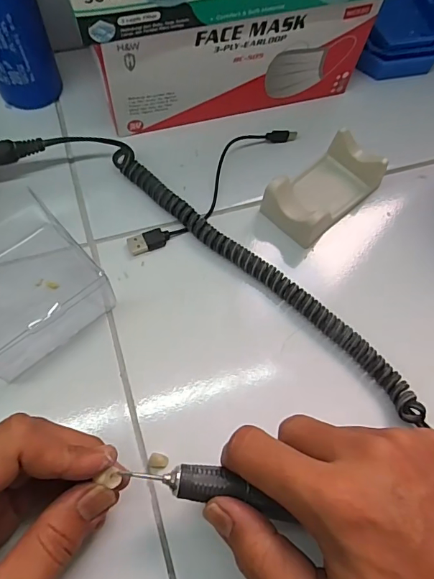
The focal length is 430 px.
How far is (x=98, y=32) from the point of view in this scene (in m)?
0.256

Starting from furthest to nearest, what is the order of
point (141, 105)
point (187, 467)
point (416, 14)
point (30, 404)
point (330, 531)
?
point (416, 14)
point (141, 105)
point (30, 404)
point (187, 467)
point (330, 531)

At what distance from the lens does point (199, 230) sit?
303 mm

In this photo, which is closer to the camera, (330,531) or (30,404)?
(330,531)

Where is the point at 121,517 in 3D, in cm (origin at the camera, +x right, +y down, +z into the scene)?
(-5.3, 12.7, 23.9)

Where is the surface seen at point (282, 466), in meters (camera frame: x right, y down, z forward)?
(0.028, 0.077, 0.188)

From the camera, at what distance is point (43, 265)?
0.979 feet

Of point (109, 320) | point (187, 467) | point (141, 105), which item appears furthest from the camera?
point (141, 105)

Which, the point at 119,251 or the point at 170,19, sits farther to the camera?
the point at 119,251

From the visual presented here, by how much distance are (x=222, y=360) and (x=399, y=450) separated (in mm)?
123

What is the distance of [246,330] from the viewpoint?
0.287 metres

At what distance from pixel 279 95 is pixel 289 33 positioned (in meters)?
0.053

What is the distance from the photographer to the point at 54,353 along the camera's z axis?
274mm

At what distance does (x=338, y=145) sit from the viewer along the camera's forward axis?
1.078 ft

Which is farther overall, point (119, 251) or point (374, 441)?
point (119, 251)

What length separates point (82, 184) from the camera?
1.071ft

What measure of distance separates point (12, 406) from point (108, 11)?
0.768 feet

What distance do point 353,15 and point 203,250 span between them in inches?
7.73

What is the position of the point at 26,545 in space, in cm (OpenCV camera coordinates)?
(-8.4, 11.2, 18.8)

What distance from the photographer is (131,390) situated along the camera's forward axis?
26.9 centimetres

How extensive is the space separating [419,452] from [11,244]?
277mm

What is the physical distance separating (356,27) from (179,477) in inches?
12.84

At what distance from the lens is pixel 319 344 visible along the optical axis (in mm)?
288
